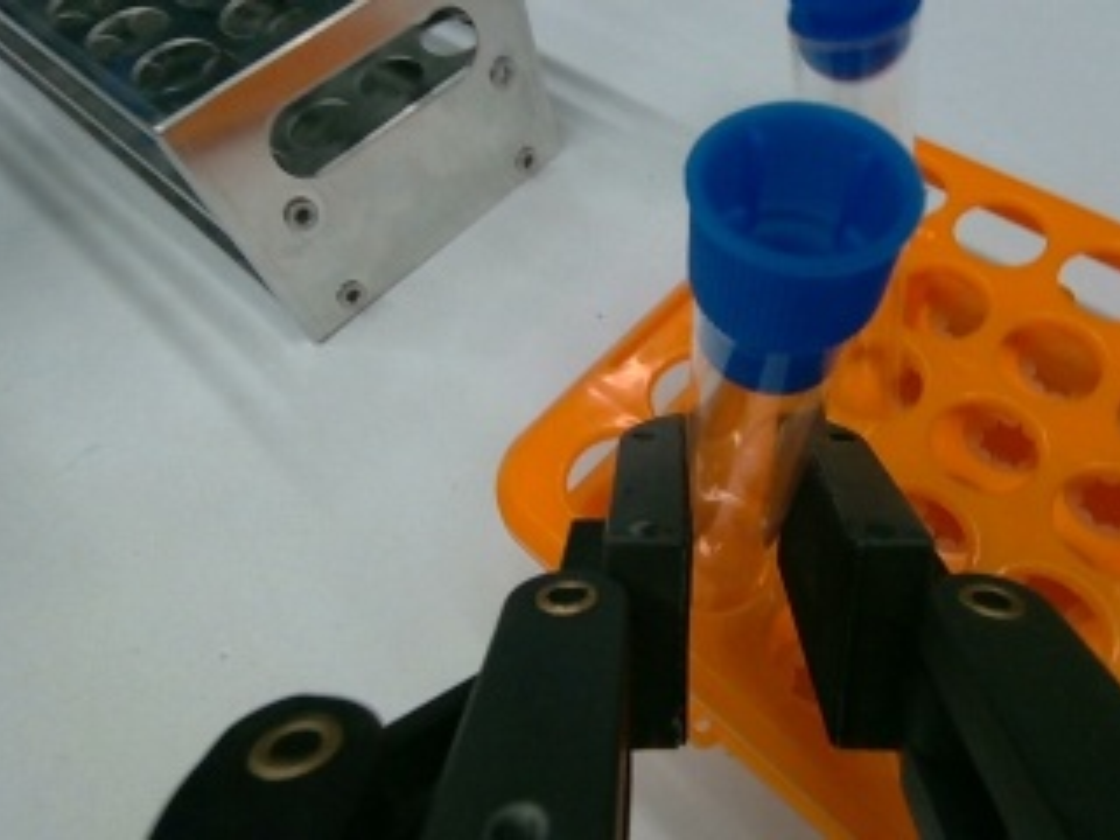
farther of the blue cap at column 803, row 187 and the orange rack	the orange rack
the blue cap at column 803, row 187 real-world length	2 centimeters
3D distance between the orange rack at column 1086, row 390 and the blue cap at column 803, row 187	10 centimeters
